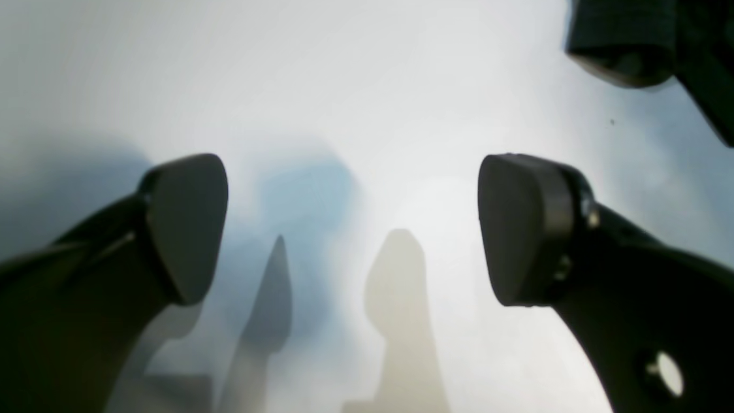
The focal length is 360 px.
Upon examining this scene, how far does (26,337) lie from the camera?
4.9cm

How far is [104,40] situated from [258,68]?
83 millimetres

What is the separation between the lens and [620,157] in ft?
0.593

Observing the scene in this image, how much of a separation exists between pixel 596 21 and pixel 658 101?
2.14 inches

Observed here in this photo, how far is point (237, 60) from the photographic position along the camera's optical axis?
0.181 meters

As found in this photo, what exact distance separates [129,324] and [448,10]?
0.205m

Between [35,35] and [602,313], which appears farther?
[35,35]

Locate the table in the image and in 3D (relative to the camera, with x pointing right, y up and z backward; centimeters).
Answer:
(339, 78), at (-1.4, 6.7, -18.2)

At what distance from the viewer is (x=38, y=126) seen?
167 mm

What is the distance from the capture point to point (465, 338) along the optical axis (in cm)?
15.6

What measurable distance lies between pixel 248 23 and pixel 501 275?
0.595 feet

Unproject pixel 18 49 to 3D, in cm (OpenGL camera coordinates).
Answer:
(-18.1, 8.2, -17.5)

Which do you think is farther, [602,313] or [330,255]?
[330,255]

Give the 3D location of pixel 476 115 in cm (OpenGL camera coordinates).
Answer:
(5.6, 4.6, -18.2)

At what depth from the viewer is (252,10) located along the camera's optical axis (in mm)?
188

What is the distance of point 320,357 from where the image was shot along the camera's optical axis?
152 millimetres

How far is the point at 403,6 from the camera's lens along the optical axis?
19.4 centimetres
